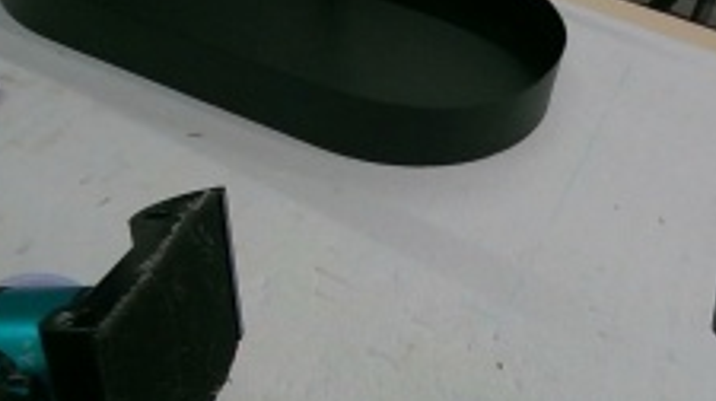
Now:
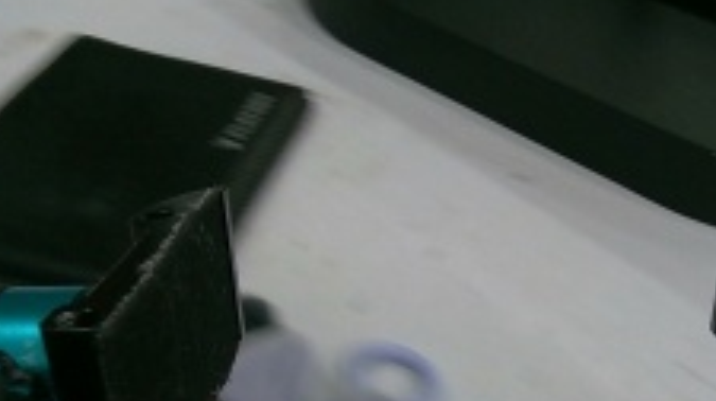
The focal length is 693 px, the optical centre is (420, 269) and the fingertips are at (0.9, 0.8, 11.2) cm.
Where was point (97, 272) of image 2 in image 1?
out of view
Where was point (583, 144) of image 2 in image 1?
[255, 104]
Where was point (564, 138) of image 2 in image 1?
[239, 100]
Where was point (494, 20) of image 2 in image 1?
[191, 9]
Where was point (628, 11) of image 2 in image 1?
out of view
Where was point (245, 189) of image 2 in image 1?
out of view
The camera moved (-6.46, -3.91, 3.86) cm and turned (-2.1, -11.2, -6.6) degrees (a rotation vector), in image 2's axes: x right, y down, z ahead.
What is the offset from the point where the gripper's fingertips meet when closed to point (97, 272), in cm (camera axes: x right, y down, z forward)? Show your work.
In image 1: out of view, so can't triangulate
Depth by eye ≈ 19.5 cm
Right of the camera = (x - centre x) × depth / focal length = (97 - 420) × 19.5 / 693 = -9.1 cm
Down from the camera = (y - centre y) × depth / focal length = (272 - 269) × 19.5 / 693 = 0.1 cm
From the fingertips = (right, down, depth) - fingertips = (-9.1, 0.1, 19.5) - (0.9, 0.8, 11.2) = (-10.0, -0.7, 8.3) cm
Would closing now pinch that exact spot? no
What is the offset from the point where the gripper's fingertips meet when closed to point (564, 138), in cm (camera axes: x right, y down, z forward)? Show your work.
In image 1: (239, 100)
Lens distortion: small
Corrected for the turn = (239, 100) rotated by (2.1, 11.2, 6.6) degrees = (398, 66)
Parallax in x = 398 - 564 = -166 px
Pixels from centre = 398 - 420 = -22 px
Depth = (focal length × move right - pixels from centre × move ahead) / parallax = (693 × (-6.46) - (-22) × 3.86) / (-166) = (-4476.78 - (-84.92)) / (-166) = -4391.86 / (-166) = 26.5 cm
Right of the camera = (x - centre x) × depth / focal length = (564 - 420) × 26.5 / 693 = 5.5 cm
Down from the camera = (y - centre y) × depth / focal length = (138 - 269) × 26.5 / 693 = -5.0 cm
From the fingertips = (right, down, depth) - fingertips = (5.5, -5.0, 26.5) - (0.9, 0.8, 11.2) = (4.6, -5.8, 15.3) cm
Would closing now pinch that exact spot? no
